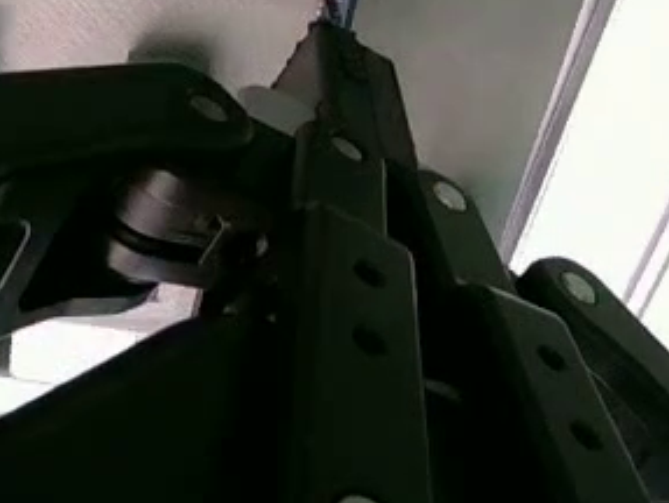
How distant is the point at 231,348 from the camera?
0.291 ft

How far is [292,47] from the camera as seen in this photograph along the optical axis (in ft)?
0.616

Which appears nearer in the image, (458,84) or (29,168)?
(29,168)

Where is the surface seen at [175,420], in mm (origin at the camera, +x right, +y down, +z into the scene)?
(-13, 14, 78)

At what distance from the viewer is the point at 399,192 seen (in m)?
0.129

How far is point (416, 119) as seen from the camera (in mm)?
200

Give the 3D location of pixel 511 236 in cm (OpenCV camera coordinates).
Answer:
(4.2, -0.4, 22.6)

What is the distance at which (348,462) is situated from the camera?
0.073m

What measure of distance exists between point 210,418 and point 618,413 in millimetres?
57

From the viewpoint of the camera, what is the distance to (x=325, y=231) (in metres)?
0.100

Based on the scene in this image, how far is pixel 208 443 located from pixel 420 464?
17 millimetres

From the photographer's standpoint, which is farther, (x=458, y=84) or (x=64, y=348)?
(x=64, y=348)

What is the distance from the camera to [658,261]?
23.5cm

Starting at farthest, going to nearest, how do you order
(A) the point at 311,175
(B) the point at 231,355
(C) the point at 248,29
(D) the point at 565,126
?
(D) the point at 565,126 → (C) the point at 248,29 → (A) the point at 311,175 → (B) the point at 231,355

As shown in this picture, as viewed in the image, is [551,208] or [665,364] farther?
[551,208]

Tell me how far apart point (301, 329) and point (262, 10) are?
113 millimetres

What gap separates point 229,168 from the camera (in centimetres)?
11.7

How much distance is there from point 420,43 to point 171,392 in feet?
0.415

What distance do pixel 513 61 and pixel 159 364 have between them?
0.133 meters

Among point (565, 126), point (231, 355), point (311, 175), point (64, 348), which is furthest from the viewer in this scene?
point (64, 348)

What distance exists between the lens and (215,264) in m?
0.115

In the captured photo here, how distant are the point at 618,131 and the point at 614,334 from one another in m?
0.102

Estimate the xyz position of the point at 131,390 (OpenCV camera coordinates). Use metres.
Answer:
(-0.017, 0.012, 0.079)
